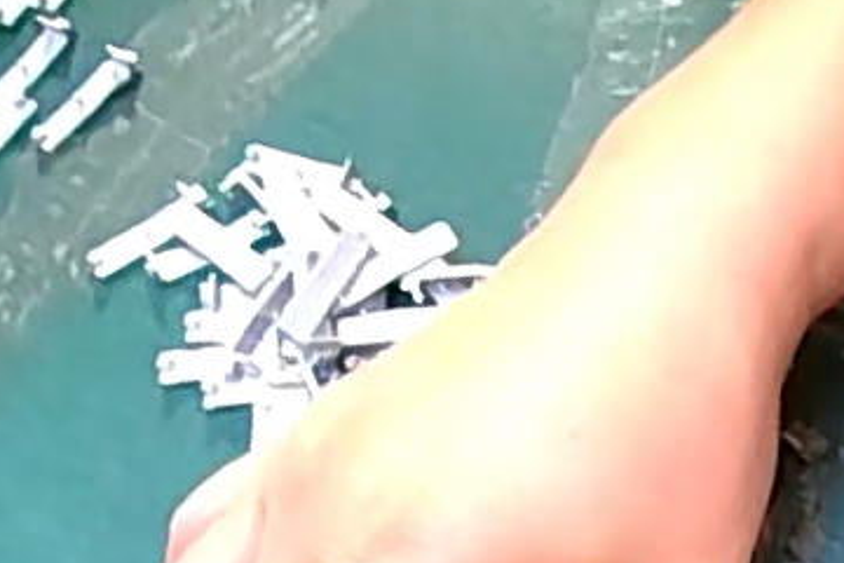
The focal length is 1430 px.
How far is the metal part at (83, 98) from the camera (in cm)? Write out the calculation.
Opposite edges: (134, 51), (39, 155)
Physical span ≈ 3.3 cm
Span in the image = sqrt((134 - 39)^2 + (155 - 51)^2) = 141 px
Distance from the camera = focal length * physical span / span in the image = 1430 * 3.3 / 141 = 33.5 cm
